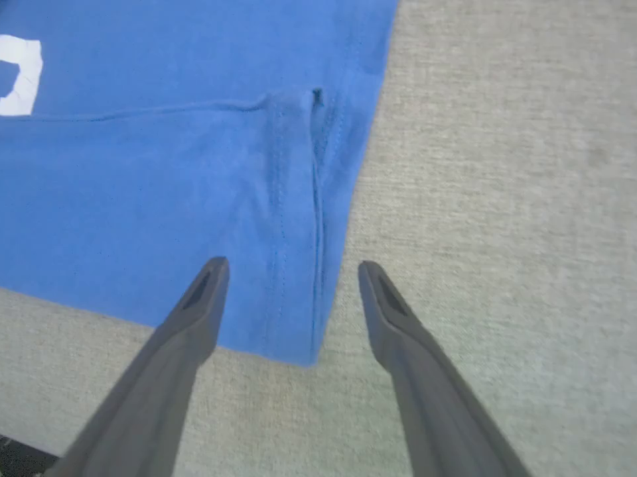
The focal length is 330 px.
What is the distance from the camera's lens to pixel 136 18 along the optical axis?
14.6 cm

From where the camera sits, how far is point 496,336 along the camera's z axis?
0.402 ft

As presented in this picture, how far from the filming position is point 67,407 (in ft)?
0.480

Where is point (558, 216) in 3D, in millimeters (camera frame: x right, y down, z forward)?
(84, -8, 123)

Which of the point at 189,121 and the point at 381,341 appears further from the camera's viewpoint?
the point at 189,121

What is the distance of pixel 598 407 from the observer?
0.390ft

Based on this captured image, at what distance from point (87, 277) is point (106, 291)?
0.012 m

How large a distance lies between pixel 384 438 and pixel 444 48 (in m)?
0.154

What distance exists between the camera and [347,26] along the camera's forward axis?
0.450ft

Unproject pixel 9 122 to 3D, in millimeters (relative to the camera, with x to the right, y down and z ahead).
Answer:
(-160, -61, 148)

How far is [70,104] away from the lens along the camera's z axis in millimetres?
147

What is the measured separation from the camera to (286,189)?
0.128m

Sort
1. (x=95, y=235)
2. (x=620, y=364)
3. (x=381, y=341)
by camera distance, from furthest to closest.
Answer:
(x=95, y=235) > (x=620, y=364) > (x=381, y=341)

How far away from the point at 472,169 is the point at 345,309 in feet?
0.231

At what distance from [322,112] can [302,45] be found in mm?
33

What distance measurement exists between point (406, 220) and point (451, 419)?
77 millimetres

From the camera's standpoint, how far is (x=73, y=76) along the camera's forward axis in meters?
0.148

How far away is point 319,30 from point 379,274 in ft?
0.355

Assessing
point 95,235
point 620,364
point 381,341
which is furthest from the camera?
point 95,235

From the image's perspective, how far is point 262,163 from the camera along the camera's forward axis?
0.428 feet

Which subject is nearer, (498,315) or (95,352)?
(498,315)

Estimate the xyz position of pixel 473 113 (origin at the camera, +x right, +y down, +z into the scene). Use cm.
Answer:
(5.8, -4.7, 12.9)

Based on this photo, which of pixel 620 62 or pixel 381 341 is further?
pixel 620 62
